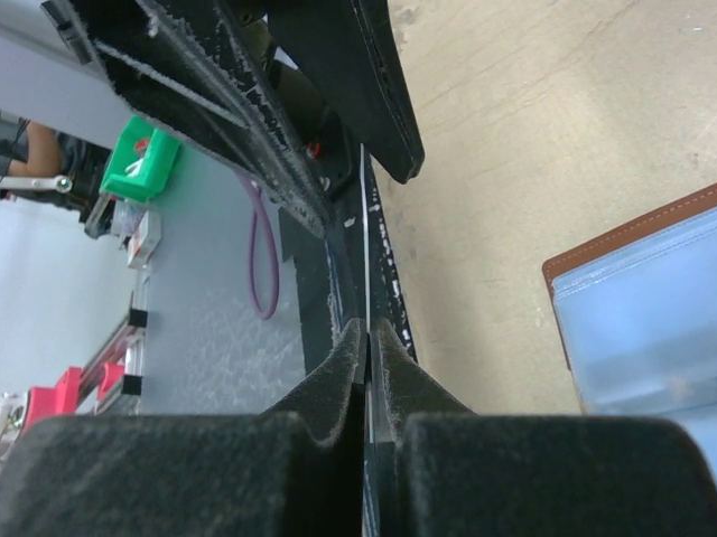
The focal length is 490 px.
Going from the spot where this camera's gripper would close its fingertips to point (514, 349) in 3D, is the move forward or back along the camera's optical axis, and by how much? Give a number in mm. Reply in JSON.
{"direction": "forward", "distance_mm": 107}

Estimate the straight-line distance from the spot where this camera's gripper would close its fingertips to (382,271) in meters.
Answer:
0.207

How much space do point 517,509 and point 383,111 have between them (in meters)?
0.121

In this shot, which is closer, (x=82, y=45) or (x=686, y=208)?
(x=82, y=45)

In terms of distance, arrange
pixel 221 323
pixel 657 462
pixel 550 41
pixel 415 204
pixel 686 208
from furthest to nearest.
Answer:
1. pixel 221 323
2. pixel 415 204
3. pixel 550 41
4. pixel 686 208
5. pixel 657 462

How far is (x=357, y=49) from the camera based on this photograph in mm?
129

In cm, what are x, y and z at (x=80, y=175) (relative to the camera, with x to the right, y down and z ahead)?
(-91.9, -30.8, 163.1)

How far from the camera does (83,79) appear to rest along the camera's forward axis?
725 millimetres

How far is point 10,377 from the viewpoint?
7.886 feet

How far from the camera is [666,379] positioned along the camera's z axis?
18.8 centimetres

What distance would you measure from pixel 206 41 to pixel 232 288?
1.454 ft

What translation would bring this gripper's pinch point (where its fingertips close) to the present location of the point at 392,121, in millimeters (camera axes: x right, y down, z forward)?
(6, -58, -14)

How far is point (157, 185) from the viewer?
2.716ft

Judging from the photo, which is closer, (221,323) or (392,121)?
(392,121)

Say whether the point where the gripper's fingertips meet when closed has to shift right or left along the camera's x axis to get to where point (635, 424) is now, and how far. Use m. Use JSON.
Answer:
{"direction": "right", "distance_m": 0.016}

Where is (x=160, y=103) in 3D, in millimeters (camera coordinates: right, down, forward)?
(-59, -49, 147)

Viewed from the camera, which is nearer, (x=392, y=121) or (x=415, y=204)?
(x=392, y=121)

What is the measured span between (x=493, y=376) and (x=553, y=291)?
0.190ft

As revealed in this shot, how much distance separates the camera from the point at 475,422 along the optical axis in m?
0.033

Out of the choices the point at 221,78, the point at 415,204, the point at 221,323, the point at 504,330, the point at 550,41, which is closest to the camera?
the point at 221,78

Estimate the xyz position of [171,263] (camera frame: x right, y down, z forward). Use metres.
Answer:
(-0.279, -0.007, 0.737)

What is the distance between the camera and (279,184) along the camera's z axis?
0.145 meters

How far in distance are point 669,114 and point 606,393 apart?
0.436ft

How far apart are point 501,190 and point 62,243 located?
122.45 inches

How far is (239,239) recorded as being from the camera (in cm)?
55.9

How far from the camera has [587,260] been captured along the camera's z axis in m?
0.231

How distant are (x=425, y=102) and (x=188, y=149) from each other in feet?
1.803
